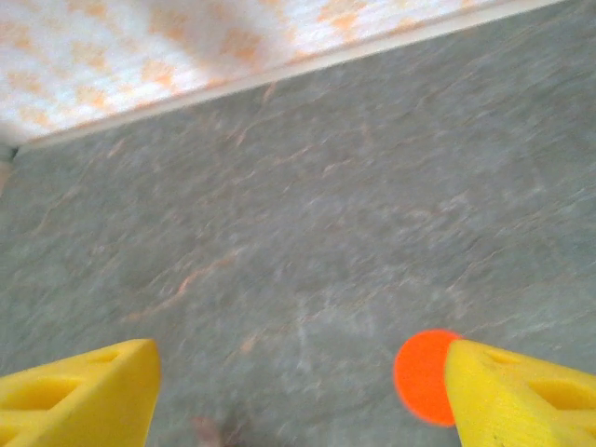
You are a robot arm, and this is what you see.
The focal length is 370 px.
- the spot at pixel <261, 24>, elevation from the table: 2.2 inches.
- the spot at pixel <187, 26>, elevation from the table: 3.4 inches.
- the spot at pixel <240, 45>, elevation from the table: 1.4 inches.
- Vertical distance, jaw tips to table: 9.9 inches.
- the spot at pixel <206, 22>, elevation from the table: 3.3 inches.
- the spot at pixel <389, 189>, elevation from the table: 0.0 inches.
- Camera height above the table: 13.6 inches.
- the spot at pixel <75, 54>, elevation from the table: 4.2 inches.
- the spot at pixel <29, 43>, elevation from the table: 5.7 inches.
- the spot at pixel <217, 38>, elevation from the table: 2.3 inches.
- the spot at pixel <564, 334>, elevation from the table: 0.0 inches.
